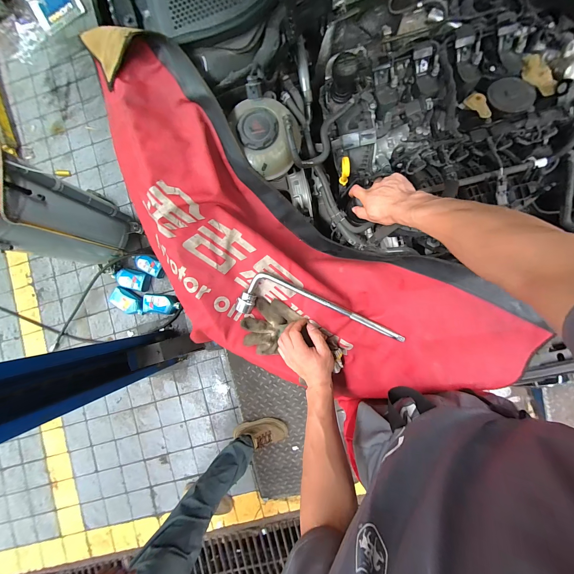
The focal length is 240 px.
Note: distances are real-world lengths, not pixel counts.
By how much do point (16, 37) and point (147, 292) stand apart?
4.332 feet

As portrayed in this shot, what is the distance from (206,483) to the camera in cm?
92.7

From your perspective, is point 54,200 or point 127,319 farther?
point 127,319

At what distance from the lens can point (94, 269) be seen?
1506 millimetres

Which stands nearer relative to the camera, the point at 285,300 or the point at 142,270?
the point at 285,300

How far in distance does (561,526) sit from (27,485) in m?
1.99

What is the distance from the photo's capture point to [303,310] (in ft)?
1.80

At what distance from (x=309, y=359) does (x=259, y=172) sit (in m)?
0.40

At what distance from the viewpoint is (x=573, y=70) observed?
47.8cm

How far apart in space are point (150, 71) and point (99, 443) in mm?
1677

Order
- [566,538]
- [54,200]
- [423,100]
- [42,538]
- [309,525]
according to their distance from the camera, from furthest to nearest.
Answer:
[42,538], [54,200], [423,100], [309,525], [566,538]

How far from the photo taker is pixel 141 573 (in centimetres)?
66.3

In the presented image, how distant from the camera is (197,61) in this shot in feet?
1.49

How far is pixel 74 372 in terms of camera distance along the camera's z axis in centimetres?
91.4

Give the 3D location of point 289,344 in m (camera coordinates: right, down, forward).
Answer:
(0.006, 0.121, 0.511)

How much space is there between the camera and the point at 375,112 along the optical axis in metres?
0.52

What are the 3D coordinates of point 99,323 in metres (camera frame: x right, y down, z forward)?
(-1.158, 0.223, 1.503)

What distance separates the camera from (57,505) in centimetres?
119.5

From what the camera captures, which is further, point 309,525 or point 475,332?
point 475,332

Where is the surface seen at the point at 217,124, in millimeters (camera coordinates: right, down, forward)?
(-138, -322, 482)

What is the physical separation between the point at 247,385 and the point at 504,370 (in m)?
1.04

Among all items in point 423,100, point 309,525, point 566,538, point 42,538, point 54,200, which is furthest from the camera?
point 42,538

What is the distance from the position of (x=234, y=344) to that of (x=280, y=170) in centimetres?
39.9
